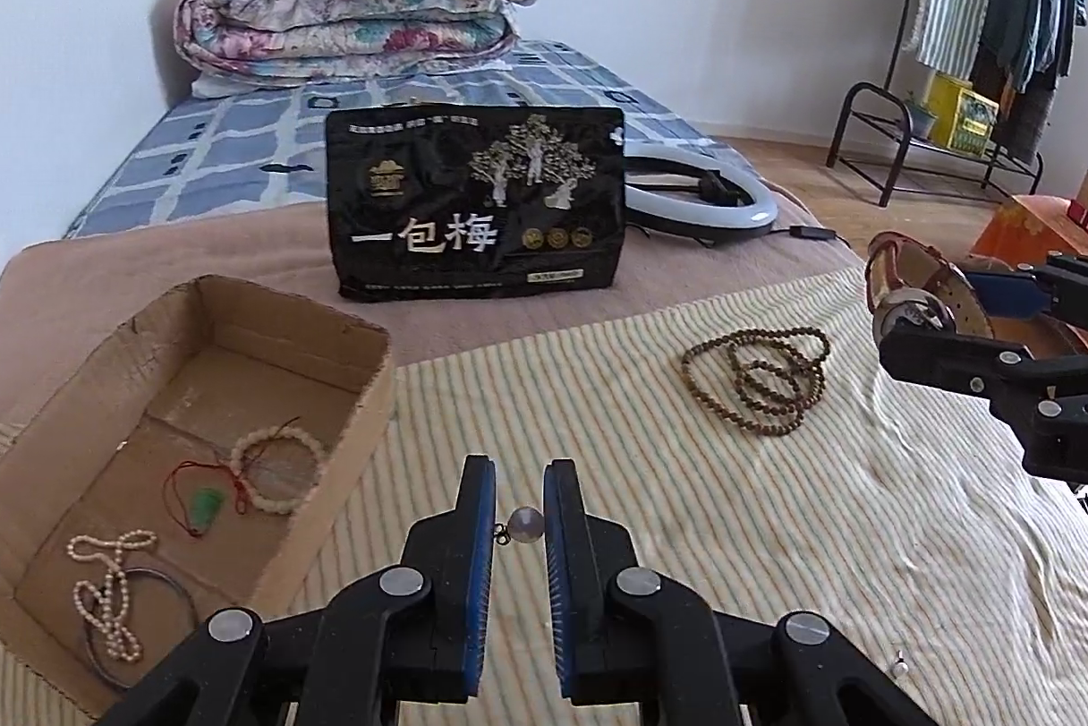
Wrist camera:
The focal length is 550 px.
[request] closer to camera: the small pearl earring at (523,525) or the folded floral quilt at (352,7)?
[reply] The small pearl earring
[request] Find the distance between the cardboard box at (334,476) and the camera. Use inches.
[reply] 10.0 in
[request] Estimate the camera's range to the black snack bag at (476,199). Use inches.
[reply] 16.6 in
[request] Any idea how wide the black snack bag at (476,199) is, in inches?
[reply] 6.0 in
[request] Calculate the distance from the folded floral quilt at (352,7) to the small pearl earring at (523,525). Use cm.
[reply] 111.4 cm
